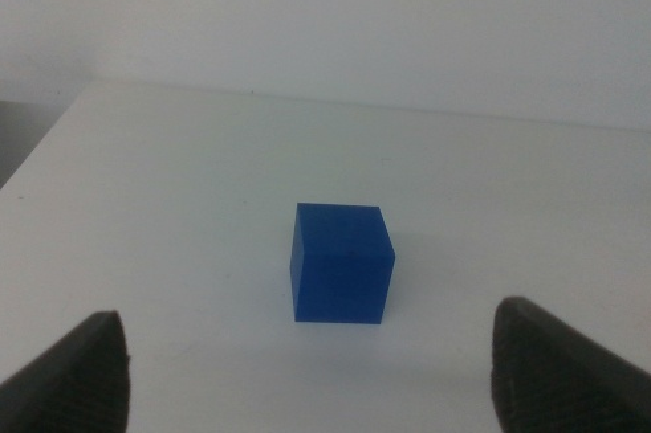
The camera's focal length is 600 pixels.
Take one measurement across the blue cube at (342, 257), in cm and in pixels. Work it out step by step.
Actual size ≈ 6.7 cm
Endpoints: (339, 321), (345, 205)
Size in pixels = √((345 - 339)² + (321 - 205)²) = 116 px
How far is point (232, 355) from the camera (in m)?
0.319
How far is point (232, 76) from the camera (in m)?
0.624
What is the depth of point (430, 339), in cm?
34.3
